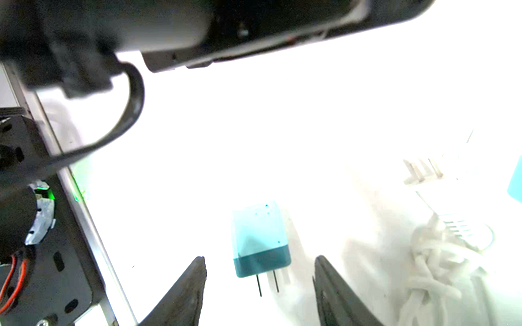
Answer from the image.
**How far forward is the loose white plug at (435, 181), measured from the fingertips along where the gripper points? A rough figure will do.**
5 cm.

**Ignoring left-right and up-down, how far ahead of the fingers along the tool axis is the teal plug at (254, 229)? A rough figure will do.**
4 cm.

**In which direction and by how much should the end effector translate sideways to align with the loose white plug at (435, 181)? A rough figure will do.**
13 cm to the right.

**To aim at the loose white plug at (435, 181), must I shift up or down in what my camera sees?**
Up.

